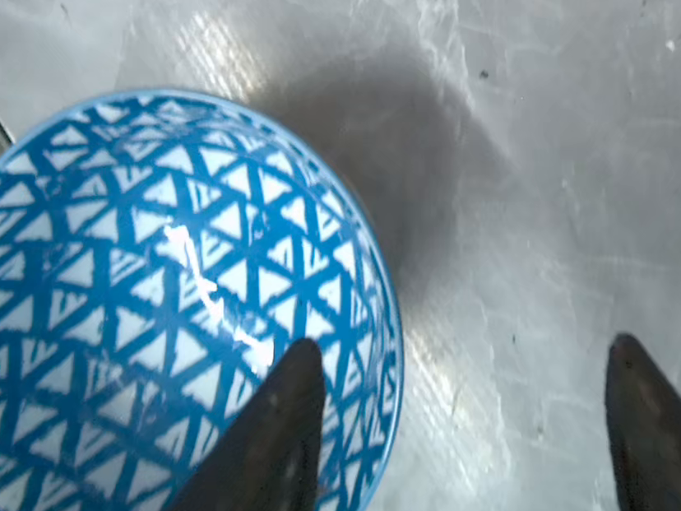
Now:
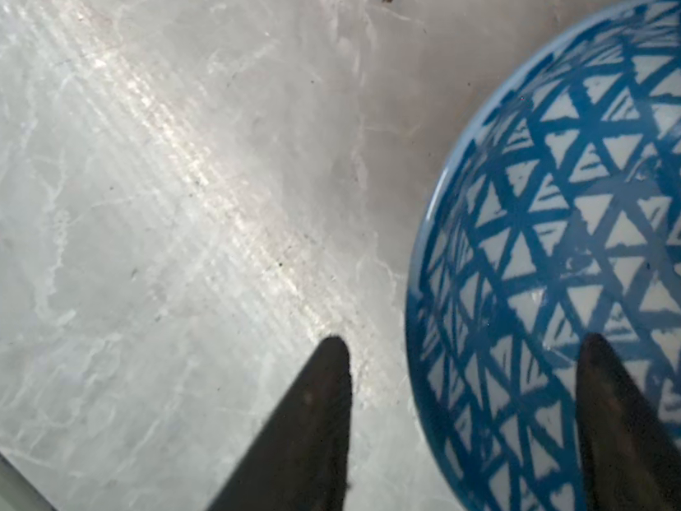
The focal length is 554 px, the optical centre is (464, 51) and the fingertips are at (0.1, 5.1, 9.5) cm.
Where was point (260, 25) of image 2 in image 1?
[384, 95]
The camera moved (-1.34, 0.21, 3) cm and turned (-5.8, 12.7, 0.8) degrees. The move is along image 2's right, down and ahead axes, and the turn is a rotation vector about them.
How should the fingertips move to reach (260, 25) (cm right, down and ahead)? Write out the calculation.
Match in image 1: (384, 95)
Lens distortion: small, but non-square pixels can throw off triangulation
Depth ≈ 14.6 cm
Right of the camera = (x - centre x) × depth / focal length = (260 - 464) × 14.6 / 554 = -5.4 cm
Down from the camera = (y - centre y) × depth / focal length = (25 - 51) × 14.6 / 554 = -0.7 cm
Offset = (right, down, depth) - fingertips = (-5.4, -0.7, 14.6) - (0.1, 5.1, 9.5) = (-5.5, -5.8, 5.1) cm
Between the fingers? no
